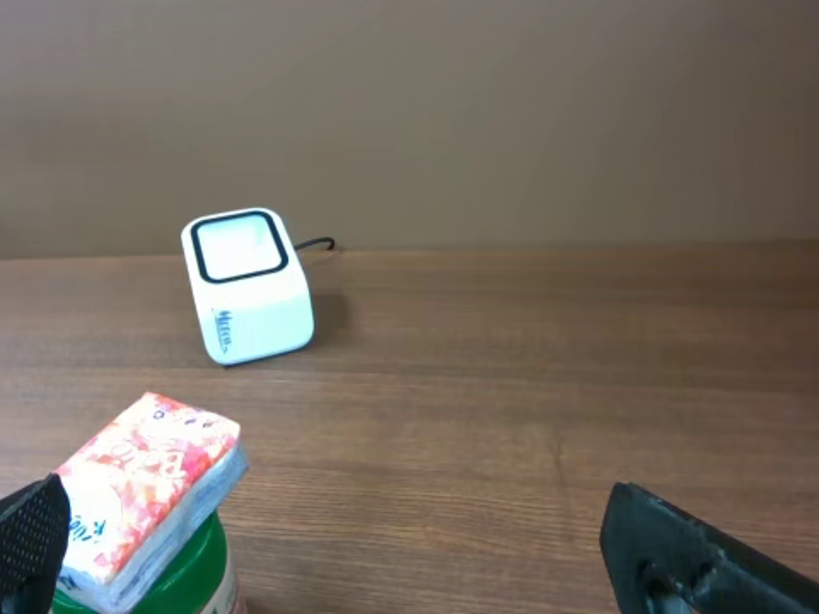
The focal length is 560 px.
> The white cube scanner — how far ahead of the fingertips along the approach axis? No need to be exact.
33 centimetres
> how far forward must the claw go to be level with the red-and-white tissue pack
No need to be exact.
7 centimetres
> The gripper must shift which way to line up with the green-lidded jar, left or right?
left
> Which way to the red-and-white tissue pack from the tool tip, left or right?
left
